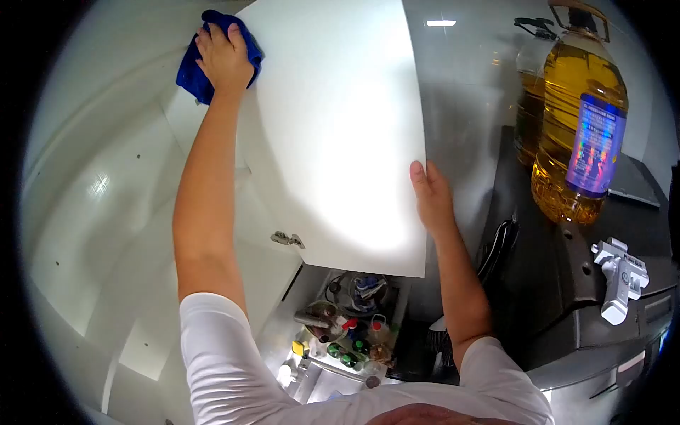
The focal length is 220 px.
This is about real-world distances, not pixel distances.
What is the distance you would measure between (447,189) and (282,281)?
532 millimetres

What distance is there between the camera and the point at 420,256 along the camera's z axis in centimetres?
49.8

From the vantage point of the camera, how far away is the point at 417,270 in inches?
21.19

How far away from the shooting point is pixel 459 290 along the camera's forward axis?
33.8 centimetres

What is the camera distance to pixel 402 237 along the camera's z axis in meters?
0.468

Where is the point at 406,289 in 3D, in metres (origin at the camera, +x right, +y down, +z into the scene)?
(0.328, 0.477, 1.301)

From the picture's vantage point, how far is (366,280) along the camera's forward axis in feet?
4.070

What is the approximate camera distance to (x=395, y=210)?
42.7 cm

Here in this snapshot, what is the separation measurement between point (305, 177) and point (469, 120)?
53.4 centimetres

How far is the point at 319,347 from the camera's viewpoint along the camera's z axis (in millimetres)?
1143

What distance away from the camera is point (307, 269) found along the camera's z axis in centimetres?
119.8

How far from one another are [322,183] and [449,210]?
0.248 m

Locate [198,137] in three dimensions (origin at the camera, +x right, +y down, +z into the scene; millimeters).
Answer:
(-216, -106, 232)

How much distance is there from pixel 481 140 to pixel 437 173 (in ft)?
1.278

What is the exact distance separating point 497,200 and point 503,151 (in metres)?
0.195

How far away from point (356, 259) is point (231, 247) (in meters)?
0.354

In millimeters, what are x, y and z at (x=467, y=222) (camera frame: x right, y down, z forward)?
(467, 34, 815)

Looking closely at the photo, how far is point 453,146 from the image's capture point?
25.64 inches
